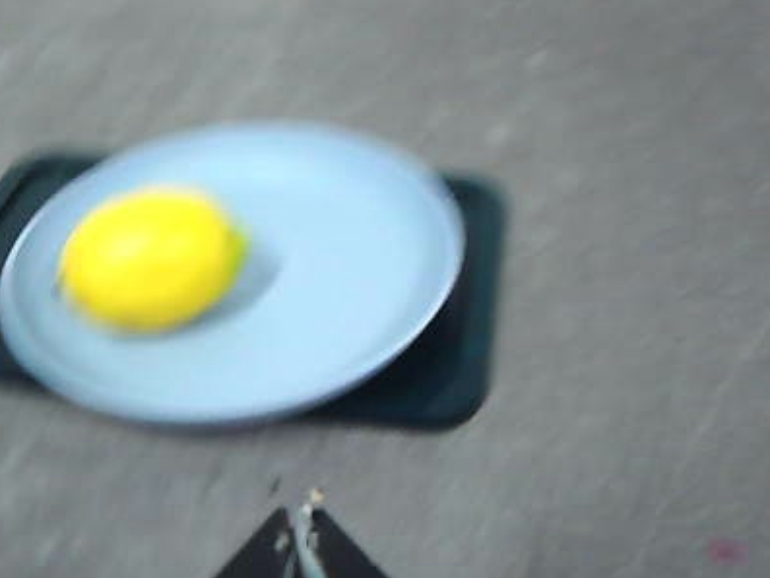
**Question:** Find which of the plate at 344,270 and the lemon at 144,258 lies farther from the camera.
A. the plate B. the lemon
**Answer:** A

**Question:** For my lab report, what is the width of the lemon at 144,258?
A. 72 millimetres B. 136 millimetres C. 259 millimetres D. 38 millimetres
**Answer:** A

**Question:** So how far is the lemon at 144,258 from the plate at 344,270?
A. 177 millimetres B. 98 millimetres
**Answer:** B

